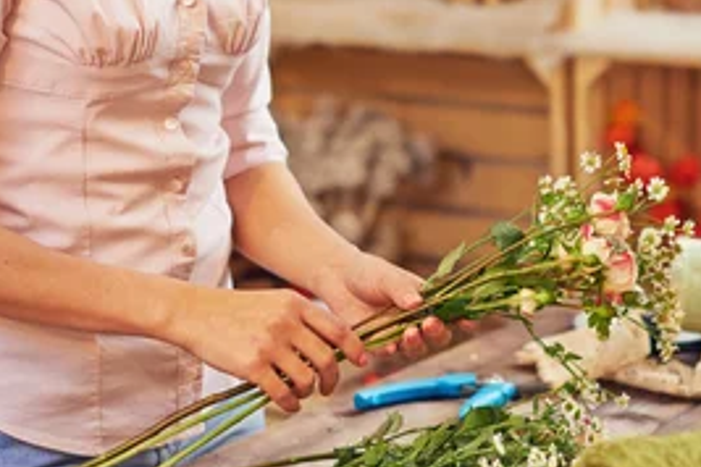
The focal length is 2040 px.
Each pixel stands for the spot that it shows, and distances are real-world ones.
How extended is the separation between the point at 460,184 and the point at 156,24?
9.29 ft

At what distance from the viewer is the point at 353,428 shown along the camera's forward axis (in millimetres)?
1816

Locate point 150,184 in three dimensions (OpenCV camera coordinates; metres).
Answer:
(-0.18, -0.04, 1.81)

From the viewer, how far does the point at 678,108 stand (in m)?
4.18

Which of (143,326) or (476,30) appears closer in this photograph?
(143,326)

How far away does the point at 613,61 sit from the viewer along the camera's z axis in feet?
13.0

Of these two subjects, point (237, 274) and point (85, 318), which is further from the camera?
point (237, 274)

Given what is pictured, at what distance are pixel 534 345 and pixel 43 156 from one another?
0.55m

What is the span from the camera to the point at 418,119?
15.0ft

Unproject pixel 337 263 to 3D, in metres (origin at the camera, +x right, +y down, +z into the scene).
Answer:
(-0.01, 0.03, 1.81)

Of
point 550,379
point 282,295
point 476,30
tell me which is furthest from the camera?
point 476,30

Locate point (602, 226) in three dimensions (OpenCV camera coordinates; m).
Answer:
(0.19, 0.00, 1.54)

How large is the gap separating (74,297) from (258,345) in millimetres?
186

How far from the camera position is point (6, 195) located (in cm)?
176

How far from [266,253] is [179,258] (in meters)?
0.14

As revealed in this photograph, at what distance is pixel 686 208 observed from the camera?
4.17 meters

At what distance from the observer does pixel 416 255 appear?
4.63m

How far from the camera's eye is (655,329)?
5.53 ft

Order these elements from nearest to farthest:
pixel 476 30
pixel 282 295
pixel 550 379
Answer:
1. pixel 282 295
2. pixel 550 379
3. pixel 476 30

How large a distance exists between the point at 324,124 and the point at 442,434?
2.76 meters

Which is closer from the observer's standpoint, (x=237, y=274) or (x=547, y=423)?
(x=547, y=423)

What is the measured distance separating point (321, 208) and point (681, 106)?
787 mm

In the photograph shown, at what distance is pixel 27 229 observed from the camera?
1.77m
